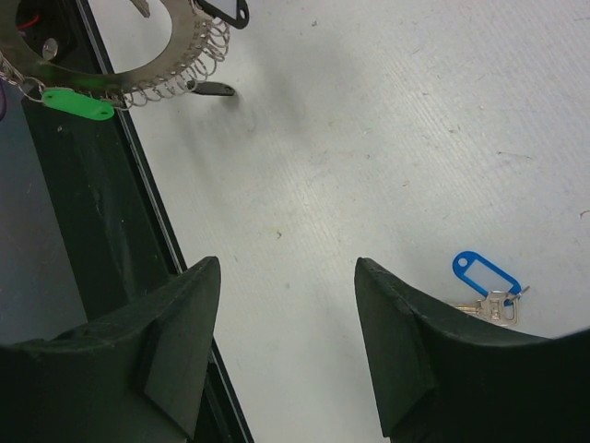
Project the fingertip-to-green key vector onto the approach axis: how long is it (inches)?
About 4.3 inches

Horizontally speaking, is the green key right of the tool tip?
No

